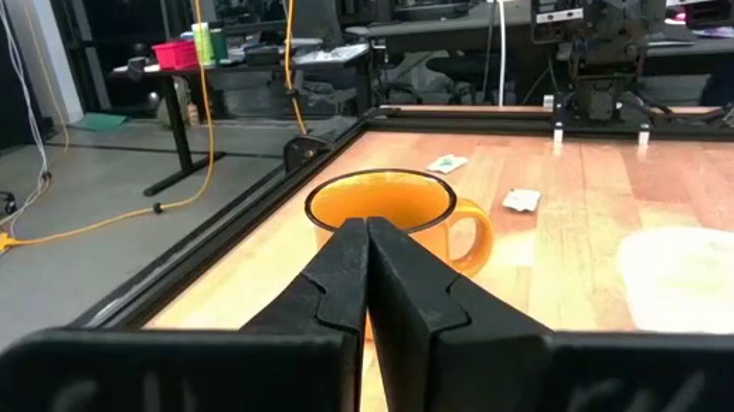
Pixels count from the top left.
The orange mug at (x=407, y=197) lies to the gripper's right.
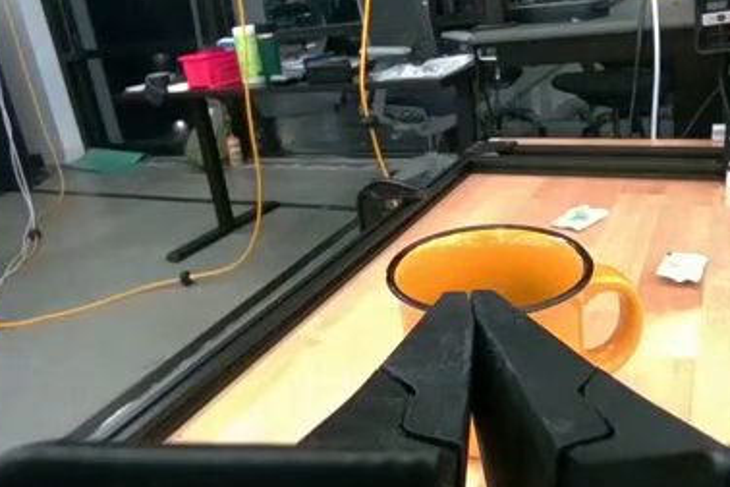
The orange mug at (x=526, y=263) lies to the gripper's right.
